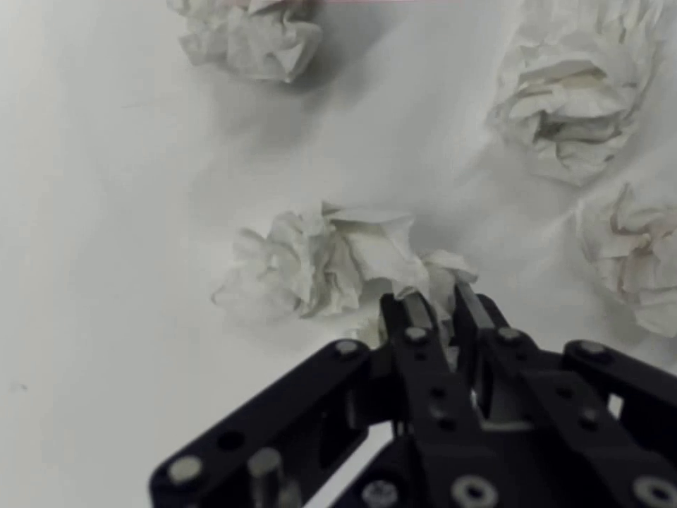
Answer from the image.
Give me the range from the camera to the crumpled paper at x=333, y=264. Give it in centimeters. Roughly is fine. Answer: 18
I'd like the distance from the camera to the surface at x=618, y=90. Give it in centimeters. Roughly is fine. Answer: 12
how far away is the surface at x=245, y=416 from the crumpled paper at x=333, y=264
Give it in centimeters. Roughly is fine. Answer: 8
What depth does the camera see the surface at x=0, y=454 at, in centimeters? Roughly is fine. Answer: 22
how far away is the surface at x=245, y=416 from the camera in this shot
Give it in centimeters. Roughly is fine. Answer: 10
